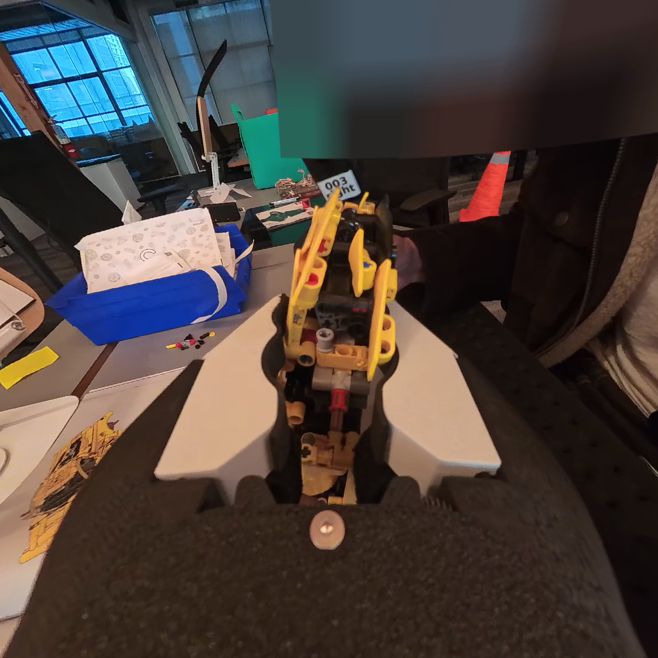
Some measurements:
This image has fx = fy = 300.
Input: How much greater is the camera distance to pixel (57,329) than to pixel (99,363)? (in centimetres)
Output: 12.0
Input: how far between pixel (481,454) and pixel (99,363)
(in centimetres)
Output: 59.6
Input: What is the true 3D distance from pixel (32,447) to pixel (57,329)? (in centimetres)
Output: 34.0
